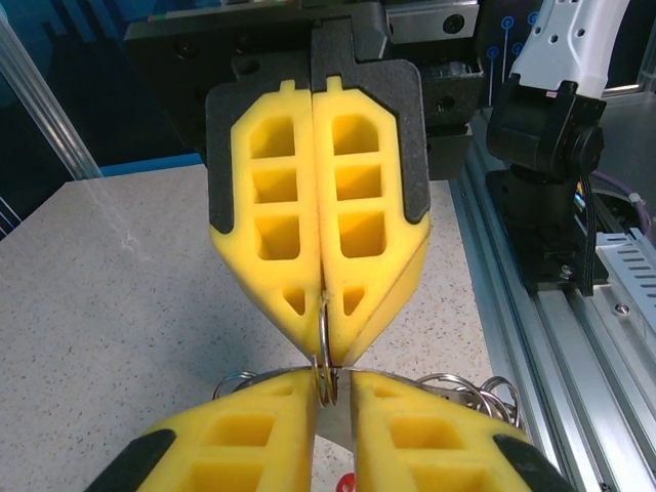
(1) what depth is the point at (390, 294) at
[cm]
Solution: 9 cm.
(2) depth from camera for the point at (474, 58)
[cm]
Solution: 12 cm.
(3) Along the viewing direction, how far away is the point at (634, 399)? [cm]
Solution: 28 cm.
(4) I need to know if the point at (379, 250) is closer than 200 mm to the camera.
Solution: Yes.
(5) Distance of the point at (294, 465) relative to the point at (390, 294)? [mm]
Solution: 42 mm.
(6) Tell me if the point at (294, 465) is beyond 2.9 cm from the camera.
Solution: Yes.
